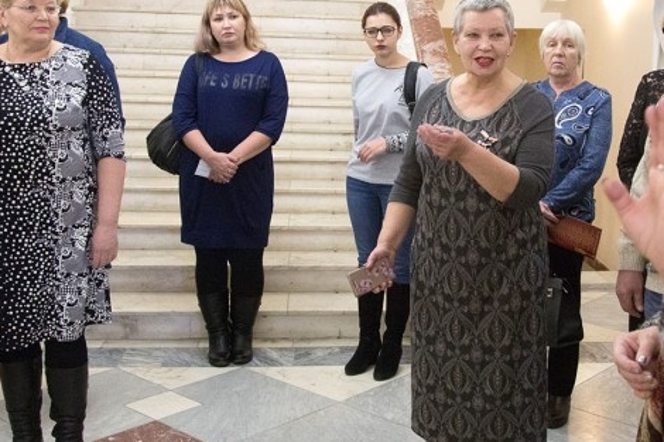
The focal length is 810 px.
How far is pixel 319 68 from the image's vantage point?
6.27 m

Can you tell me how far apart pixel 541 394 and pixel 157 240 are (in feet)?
9.60

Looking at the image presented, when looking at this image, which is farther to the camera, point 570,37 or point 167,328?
point 167,328

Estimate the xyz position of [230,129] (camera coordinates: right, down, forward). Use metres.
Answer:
(-0.44, -0.41, 3.66)

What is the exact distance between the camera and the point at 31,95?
2.52m

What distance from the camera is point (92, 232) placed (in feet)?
8.88

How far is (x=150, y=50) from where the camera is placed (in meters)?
6.47

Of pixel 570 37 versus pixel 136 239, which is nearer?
pixel 570 37

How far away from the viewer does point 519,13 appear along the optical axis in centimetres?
743

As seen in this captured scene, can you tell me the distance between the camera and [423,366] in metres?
2.39

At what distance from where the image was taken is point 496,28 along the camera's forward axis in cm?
213

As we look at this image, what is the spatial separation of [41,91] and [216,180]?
1196 mm

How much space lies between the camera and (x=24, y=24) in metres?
2.49

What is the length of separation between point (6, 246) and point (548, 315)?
1633mm

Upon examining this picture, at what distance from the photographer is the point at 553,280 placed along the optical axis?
2.38 metres

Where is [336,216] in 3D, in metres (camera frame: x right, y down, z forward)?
(0.04, -0.03, 5.02)

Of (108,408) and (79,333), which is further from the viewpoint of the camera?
(108,408)

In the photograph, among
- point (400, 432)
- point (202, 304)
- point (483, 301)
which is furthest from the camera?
point (202, 304)

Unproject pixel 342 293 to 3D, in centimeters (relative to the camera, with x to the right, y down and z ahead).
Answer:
(7, 39, 457)

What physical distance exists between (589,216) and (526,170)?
4.40 ft

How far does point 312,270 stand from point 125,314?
3.22 ft

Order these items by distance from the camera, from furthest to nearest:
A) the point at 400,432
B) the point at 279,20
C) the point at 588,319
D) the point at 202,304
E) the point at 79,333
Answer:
the point at 279,20
the point at 588,319
the point at 202,304
the point at 400,432
the point at 79,333

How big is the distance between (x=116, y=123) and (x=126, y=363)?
1667 mm
